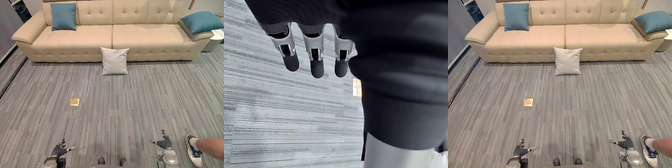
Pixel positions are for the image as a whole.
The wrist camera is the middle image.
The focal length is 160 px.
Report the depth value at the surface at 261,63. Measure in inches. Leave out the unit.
25.3
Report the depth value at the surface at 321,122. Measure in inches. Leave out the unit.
27.9
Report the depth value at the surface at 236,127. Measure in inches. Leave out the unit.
21.7
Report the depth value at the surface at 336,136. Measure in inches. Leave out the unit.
29.0
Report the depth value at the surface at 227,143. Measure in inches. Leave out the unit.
20.8
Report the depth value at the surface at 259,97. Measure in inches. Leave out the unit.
24.0
